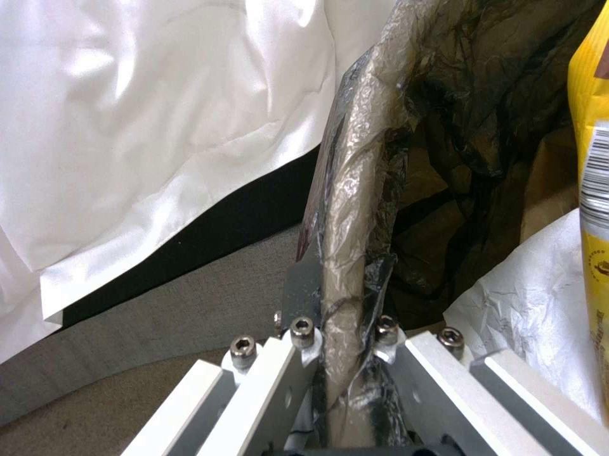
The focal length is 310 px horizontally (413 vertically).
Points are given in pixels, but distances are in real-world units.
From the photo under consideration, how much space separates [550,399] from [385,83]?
8.3cm

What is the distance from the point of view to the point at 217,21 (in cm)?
22.4

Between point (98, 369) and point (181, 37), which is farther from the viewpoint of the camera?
point (98, 369)

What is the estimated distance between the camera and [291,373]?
8.8cm

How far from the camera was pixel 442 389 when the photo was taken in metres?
0.076

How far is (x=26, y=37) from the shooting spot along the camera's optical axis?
19.1 centimetres

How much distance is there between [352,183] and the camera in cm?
10.4

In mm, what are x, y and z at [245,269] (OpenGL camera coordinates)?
(-85, -42, -451)

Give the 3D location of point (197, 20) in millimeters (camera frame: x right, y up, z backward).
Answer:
(-76, 113, -219)

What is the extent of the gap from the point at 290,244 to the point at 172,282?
0.180m

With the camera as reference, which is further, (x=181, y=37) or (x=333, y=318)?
(x=181, y=37)

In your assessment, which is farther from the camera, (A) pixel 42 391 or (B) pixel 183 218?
(A) pixel 42 391

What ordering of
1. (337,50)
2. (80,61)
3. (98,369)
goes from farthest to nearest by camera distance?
(98,369), (337,50), (80,61)

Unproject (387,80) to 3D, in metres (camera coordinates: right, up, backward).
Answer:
(0.029, 0.040, -0.108)

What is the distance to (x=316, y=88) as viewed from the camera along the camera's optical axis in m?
0.256

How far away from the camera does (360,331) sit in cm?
9.9

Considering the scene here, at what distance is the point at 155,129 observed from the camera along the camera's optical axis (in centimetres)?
24.0

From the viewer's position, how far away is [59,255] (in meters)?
0.238

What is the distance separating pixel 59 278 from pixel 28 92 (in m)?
0.105

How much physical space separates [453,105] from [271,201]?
0.245 m

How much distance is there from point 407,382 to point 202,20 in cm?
22.2

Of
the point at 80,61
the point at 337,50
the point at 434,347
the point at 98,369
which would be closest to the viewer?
the point at 434,347

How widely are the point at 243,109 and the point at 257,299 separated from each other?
10.87 inches
